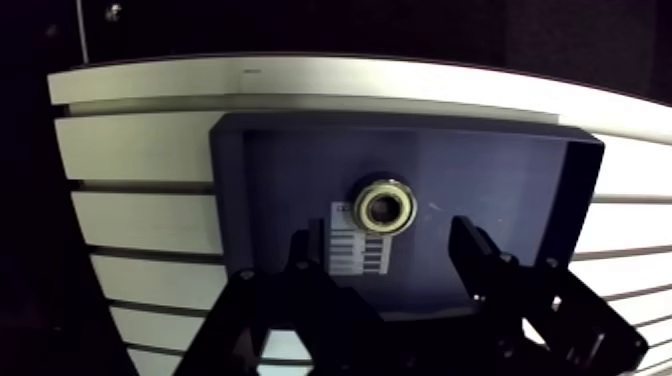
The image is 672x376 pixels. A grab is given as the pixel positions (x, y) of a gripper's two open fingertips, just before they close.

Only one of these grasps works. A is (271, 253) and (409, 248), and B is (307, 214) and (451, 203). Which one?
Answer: B

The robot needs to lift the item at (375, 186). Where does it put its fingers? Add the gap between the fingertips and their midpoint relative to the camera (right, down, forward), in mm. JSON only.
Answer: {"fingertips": [[333, 219], [430, 188]], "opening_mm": 56, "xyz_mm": [33, 6, 208]}

